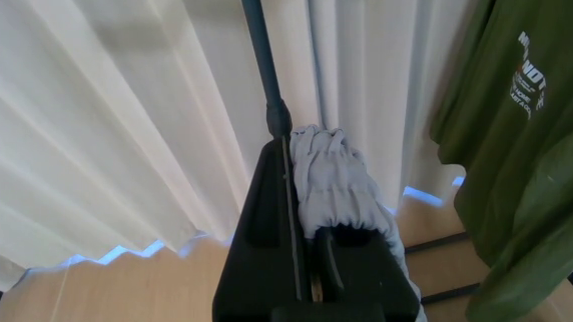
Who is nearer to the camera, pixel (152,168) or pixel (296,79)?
Pixel (296,79), I think.
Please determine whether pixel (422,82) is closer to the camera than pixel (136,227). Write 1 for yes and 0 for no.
1
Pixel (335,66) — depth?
0.590 m from the camera.
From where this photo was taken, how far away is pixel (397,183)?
I'd say 0.981 m.
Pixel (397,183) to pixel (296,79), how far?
Best guess: 0.521 m.
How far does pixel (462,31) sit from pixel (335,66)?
It comes to 0.263 m.
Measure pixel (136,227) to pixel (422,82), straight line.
roughly 0.961 m
